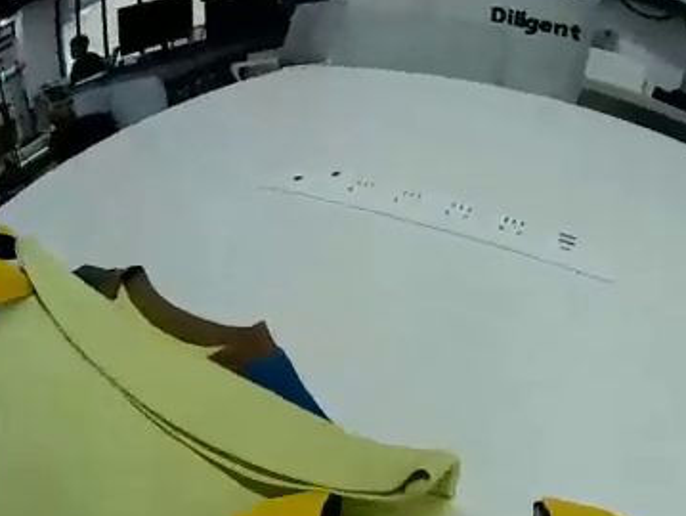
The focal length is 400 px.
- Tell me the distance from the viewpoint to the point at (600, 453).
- 13.0cm
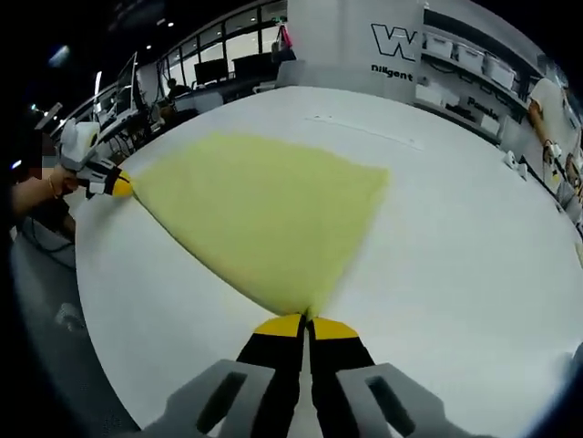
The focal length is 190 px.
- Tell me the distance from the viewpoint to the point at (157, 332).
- 10.8cm
